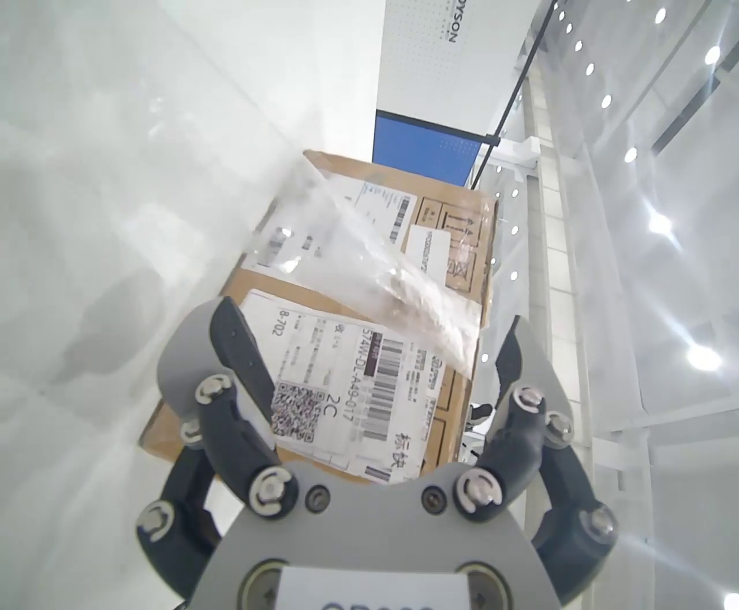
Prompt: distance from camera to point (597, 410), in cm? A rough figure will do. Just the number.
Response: 426

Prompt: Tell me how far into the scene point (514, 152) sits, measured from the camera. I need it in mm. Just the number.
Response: 5779

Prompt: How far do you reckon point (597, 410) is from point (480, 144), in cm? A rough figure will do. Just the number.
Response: 454

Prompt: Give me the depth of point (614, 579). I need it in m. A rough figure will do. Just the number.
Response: 3.25

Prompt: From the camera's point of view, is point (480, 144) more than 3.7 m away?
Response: No

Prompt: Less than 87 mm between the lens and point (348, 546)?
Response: Yes

